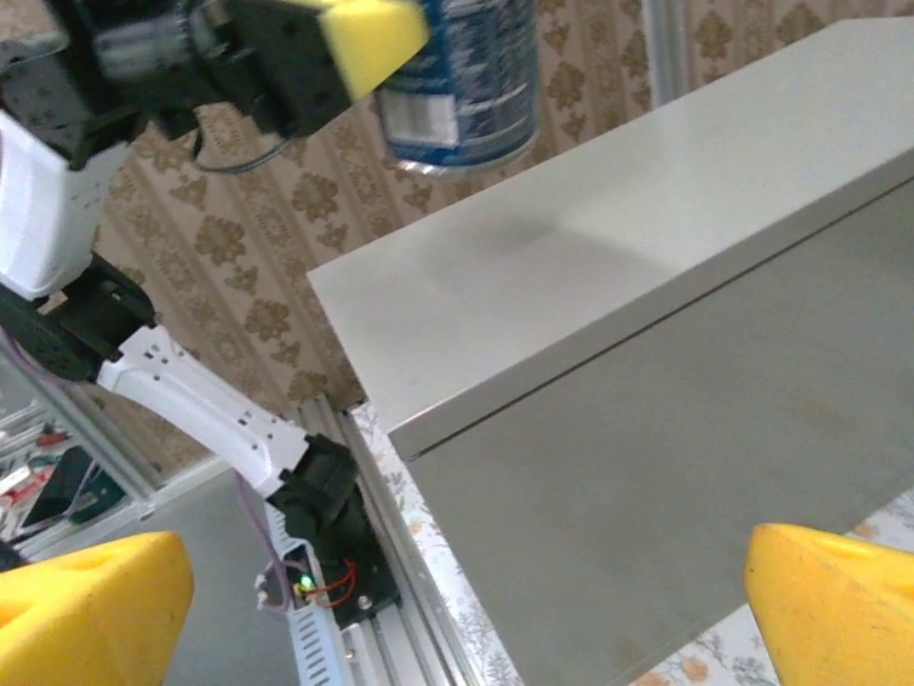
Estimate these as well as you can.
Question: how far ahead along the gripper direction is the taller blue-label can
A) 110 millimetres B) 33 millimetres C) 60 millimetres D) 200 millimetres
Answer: D)

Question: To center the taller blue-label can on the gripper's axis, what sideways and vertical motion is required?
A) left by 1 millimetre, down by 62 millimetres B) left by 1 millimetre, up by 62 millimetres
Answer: B)

